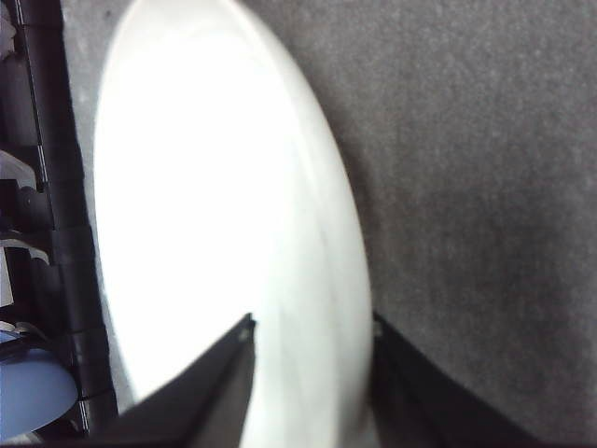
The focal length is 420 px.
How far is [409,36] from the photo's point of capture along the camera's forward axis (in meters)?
0.132

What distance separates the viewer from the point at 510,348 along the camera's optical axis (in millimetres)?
129

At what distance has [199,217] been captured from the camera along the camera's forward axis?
0.686 feet

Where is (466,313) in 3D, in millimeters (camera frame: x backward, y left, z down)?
(-135, -50, 29)

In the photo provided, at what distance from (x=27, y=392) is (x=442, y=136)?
0.274 meters

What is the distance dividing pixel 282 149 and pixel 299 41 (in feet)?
0.140

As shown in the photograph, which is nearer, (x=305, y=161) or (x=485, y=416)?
(x=485, y=416)

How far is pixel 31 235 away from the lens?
276 mm

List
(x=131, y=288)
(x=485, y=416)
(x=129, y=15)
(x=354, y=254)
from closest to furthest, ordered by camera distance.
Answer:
1. (x=485, y=416)
2. (x=354, y=254)
3. (x=129, y=15)
4. (x=131, y=288)

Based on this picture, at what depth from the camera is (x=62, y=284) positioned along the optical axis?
0.286 metres

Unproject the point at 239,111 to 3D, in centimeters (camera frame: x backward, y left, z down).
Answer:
(-15.9, 2.7, -4.2)

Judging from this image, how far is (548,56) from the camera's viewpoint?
4.34 inches

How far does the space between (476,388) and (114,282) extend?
0.643 ft

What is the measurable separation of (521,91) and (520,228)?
0.038m

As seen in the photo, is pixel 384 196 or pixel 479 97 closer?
pixel 479 97

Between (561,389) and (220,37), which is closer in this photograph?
(561,389)

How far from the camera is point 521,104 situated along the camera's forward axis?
116 mm

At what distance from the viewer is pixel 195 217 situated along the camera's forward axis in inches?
8.29

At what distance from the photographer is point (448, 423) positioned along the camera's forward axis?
0.242 feet

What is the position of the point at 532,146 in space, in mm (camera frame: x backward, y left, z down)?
(-116, -60, -21)

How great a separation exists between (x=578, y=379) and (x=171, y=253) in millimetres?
187

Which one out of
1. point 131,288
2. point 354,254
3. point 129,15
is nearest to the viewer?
point 354,254

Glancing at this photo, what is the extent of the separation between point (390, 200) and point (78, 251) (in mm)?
234
